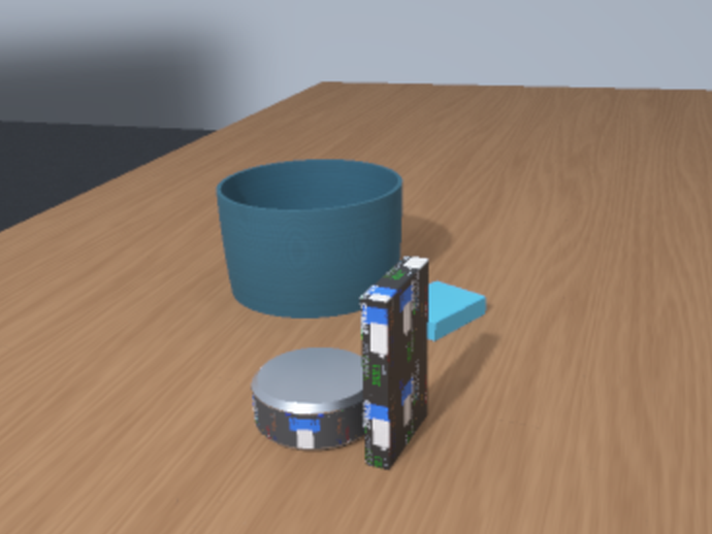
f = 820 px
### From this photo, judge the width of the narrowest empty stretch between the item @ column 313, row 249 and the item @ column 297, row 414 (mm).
116

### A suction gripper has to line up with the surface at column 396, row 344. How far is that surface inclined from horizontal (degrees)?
90

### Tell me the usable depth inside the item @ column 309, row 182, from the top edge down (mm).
96

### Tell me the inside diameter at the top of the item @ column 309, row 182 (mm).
159

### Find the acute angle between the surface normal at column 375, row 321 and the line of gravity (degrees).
90

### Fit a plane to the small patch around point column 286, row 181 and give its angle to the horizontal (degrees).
89

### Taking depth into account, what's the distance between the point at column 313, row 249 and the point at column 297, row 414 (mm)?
202

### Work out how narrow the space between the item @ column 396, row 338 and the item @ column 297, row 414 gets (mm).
9

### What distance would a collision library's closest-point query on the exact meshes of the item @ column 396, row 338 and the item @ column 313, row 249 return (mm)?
161

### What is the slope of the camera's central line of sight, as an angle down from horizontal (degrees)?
22

